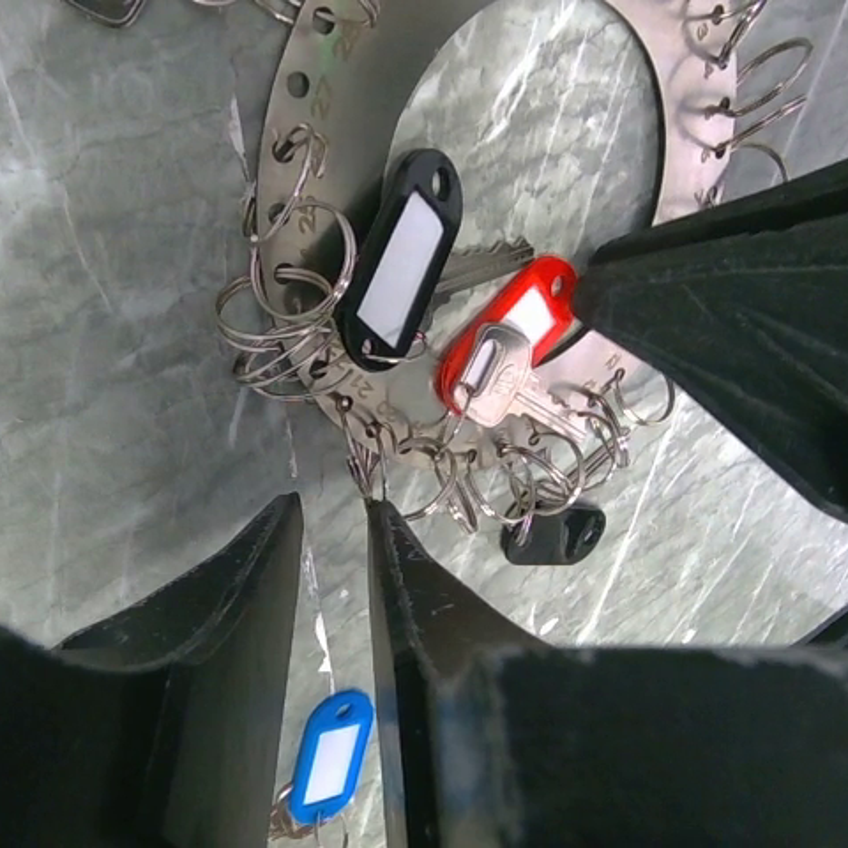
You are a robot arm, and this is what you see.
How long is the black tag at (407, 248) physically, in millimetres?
about 48 mm
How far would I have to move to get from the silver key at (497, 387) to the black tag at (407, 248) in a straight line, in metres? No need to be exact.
about 0.05 m
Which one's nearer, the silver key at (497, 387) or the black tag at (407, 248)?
the black tag
